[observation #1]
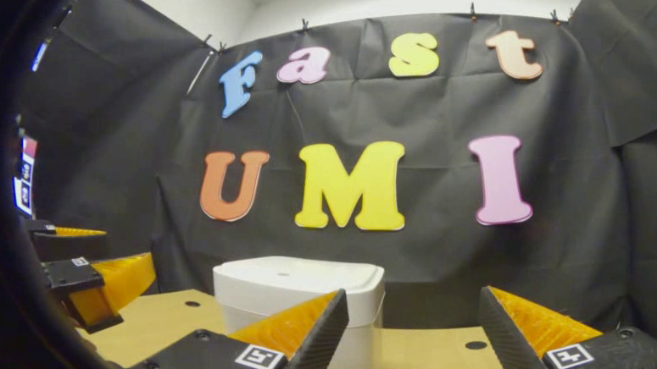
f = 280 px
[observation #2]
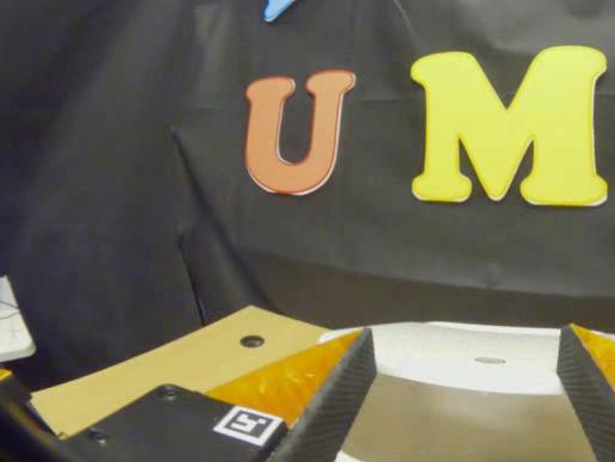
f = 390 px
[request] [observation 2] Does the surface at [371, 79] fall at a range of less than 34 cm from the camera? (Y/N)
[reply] N
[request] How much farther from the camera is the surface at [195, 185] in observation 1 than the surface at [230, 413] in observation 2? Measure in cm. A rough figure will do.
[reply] 100 cm
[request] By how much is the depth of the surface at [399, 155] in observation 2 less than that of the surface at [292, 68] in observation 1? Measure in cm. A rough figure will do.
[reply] 39 cm
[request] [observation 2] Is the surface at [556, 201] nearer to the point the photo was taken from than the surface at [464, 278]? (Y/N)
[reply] Y
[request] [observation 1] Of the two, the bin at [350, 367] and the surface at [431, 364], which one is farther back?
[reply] the surface at [431, 364]
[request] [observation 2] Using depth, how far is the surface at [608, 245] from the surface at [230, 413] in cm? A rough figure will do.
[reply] 62 cm
